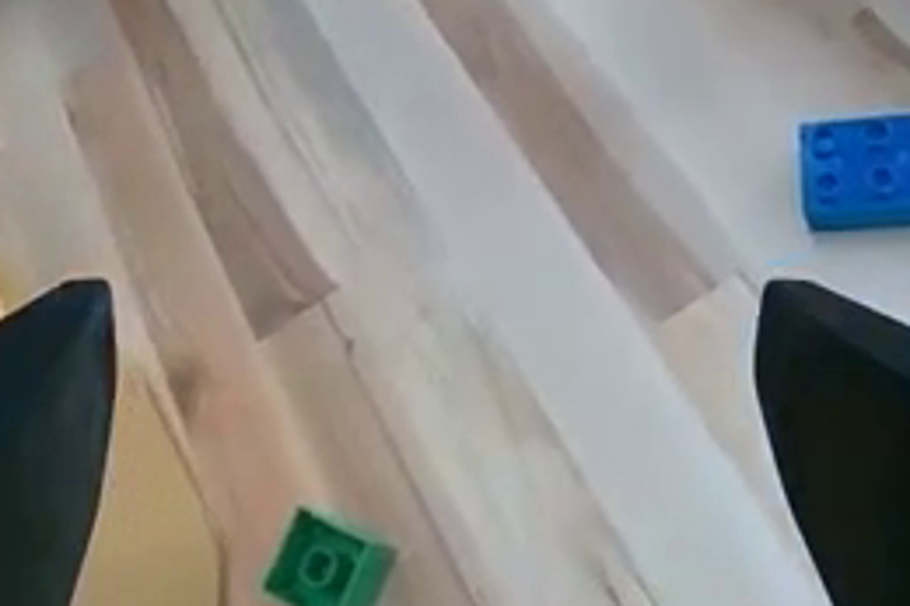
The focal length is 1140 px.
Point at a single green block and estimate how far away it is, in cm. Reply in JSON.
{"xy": [320, 562], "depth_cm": 39.0}
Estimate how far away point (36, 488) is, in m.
0.084
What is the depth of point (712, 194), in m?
0.399
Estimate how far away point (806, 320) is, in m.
0.095
